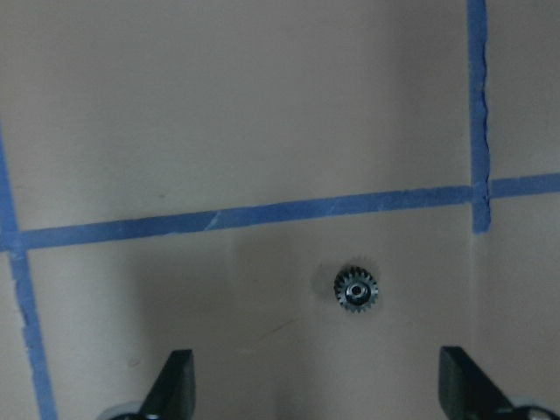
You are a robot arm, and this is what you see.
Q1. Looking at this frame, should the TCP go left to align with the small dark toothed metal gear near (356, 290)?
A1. nope

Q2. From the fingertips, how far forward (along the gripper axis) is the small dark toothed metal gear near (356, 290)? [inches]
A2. 2.2 inches

